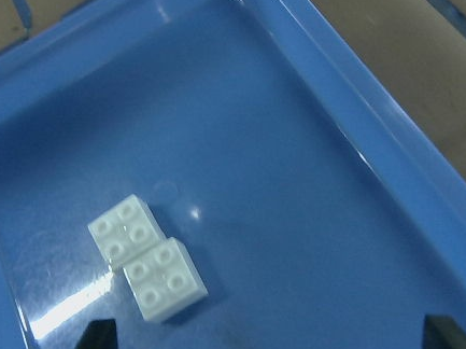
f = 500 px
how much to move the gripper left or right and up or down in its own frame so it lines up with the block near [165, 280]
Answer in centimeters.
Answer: Move the gripper 4.5 cm to the left and 2.0 cm down.
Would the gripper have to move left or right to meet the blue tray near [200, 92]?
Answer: Left, no doubt.
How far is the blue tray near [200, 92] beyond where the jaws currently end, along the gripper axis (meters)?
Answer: 0.169 m or so.
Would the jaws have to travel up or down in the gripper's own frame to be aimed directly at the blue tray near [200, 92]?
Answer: Shift up.
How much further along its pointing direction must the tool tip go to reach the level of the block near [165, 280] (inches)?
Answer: Roughly 3.7 in ahead of the tips.
